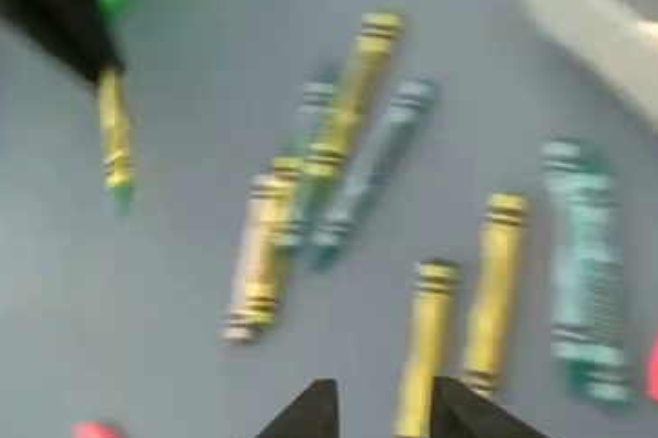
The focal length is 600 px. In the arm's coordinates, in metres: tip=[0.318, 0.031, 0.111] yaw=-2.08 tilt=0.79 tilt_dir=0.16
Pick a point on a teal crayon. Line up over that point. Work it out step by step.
Teal crayon: pixel (391, 137)
Spot straight below the gripper: (535, 425)
Offset right in the picture ≈ -0.048 m
Offset up in the picture ≈ 0.119 m
Picture right, in the arm's axes = (cos(yaw), sin(yaw)) = (cos(-2.08), sin(-2.08)) = (-0.487, -0.873)
Picture up, in the arm's axes = (-sin(yaw), cos(yaw)) = (0.873, -0.487)
Move = offset right × picture right + offset up × picture up = -0.048 × (-0.487, -0.873) + 0.119 × (0.873, -0.487) = (0.127, -0.016) m
Target = tip + move = (0.318, 0.031) + (0.127, -0.016) = (0.445, 0.015) m
Length of the move = √(0.127² + (-0.016)²) = 0.128 m
Lined up before the move (within 0.02 m)? 0.128 ≥ 0.02, so no
